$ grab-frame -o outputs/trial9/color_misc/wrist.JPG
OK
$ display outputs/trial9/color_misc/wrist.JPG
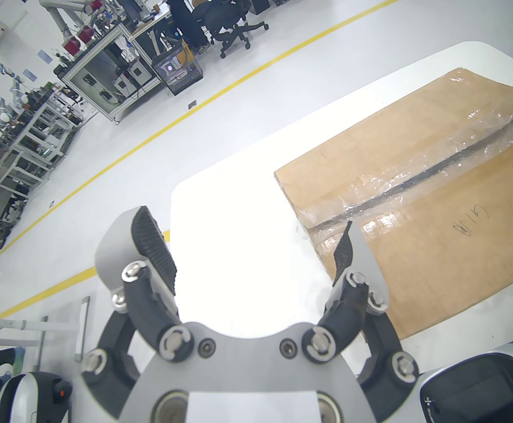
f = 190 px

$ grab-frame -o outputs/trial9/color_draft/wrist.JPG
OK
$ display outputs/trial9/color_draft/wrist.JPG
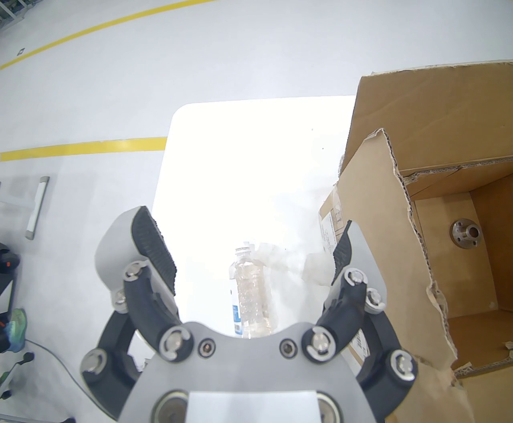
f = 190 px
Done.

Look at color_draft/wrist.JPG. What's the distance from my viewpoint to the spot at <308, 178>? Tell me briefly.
The depth is 0.41 m.
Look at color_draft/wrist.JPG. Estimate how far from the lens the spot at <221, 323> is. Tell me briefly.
Estimated at 0.38 m.
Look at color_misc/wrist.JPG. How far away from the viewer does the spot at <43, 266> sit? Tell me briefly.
Close to 2.09 m.
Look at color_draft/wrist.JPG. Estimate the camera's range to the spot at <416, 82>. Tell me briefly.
Approximately 0.15 m.
